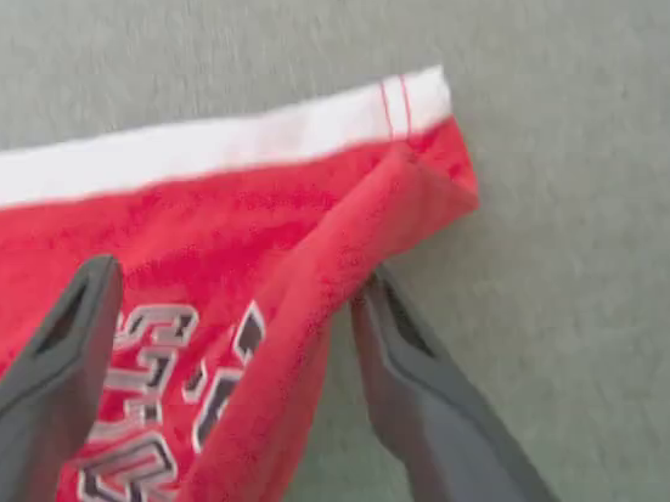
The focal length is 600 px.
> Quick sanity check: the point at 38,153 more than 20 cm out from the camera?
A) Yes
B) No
B
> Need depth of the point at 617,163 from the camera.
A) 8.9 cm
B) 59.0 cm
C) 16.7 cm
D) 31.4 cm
C
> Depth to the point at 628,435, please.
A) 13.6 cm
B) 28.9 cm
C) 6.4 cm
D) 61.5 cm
A
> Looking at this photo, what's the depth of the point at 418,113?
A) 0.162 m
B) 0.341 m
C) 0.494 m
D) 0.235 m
A
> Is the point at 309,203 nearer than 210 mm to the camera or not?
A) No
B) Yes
B
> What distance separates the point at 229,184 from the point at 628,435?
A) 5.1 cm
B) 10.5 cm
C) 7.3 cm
B
